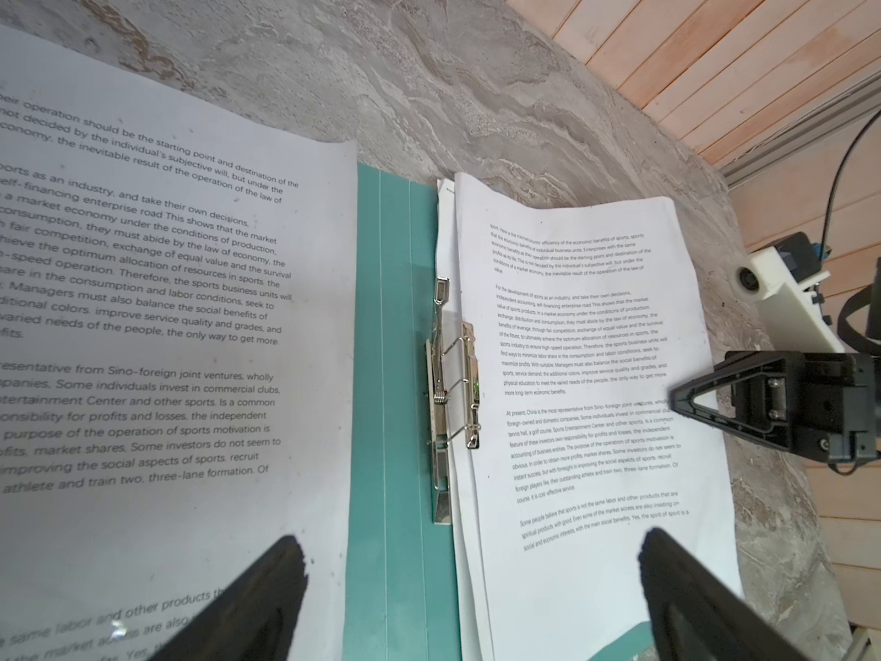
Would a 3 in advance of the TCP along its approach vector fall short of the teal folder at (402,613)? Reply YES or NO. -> NO.
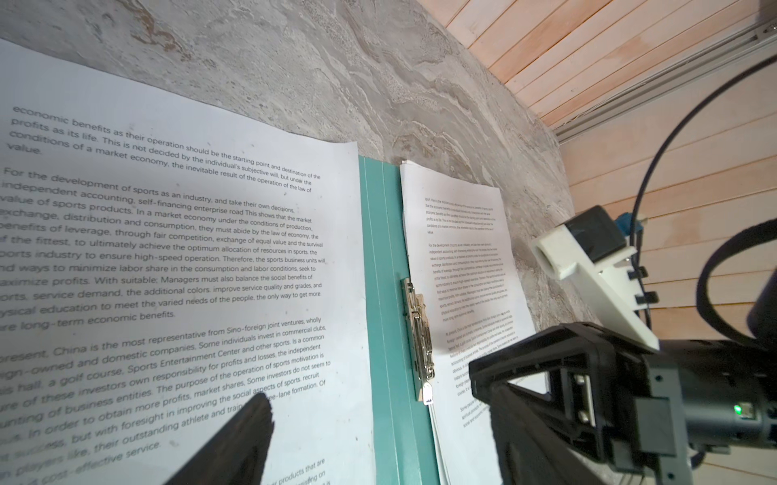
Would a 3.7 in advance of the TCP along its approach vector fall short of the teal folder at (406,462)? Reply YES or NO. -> NO.
